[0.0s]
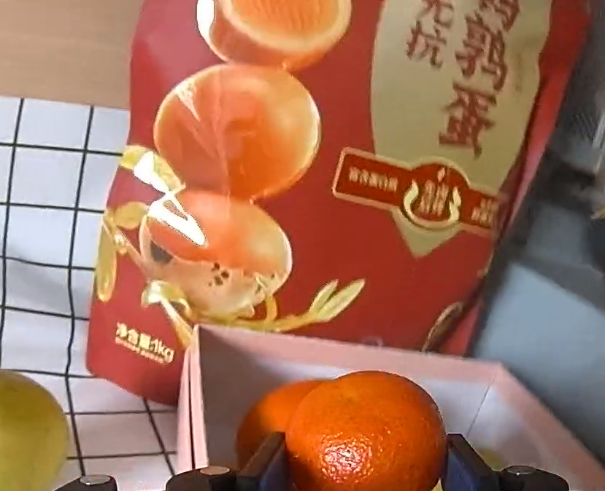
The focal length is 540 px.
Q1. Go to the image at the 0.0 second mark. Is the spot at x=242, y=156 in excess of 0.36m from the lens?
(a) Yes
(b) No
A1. b

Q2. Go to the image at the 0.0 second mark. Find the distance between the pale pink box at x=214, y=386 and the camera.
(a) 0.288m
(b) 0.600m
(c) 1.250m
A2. a

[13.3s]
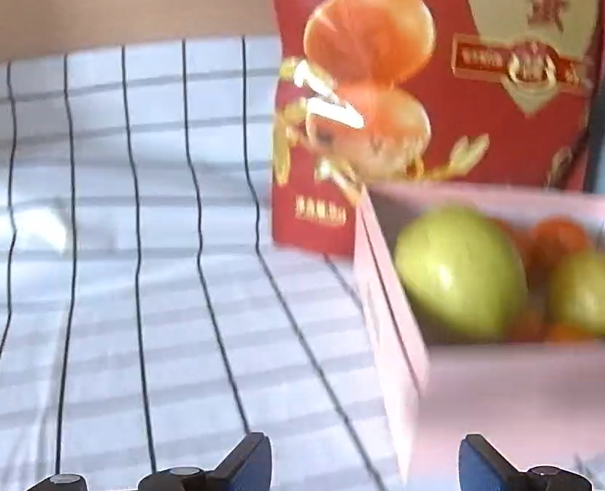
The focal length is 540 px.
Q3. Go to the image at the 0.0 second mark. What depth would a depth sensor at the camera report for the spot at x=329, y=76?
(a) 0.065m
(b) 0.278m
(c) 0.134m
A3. b

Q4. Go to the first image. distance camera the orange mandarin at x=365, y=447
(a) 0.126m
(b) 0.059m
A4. a

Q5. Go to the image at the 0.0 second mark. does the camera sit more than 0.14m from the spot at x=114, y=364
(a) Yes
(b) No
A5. a

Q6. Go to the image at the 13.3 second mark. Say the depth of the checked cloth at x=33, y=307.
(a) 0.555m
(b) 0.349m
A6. b

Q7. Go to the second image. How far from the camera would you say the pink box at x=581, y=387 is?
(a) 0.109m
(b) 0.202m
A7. b

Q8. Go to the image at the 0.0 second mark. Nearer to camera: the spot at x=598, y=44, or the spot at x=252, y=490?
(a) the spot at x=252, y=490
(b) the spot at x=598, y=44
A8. a

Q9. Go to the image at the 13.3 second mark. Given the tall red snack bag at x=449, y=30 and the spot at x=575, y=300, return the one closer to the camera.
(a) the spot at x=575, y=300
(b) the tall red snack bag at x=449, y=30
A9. a

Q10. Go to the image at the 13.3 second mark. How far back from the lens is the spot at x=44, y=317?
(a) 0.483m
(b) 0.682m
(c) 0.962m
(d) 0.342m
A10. d

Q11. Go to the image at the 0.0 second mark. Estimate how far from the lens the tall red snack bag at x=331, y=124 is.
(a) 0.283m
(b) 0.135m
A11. a

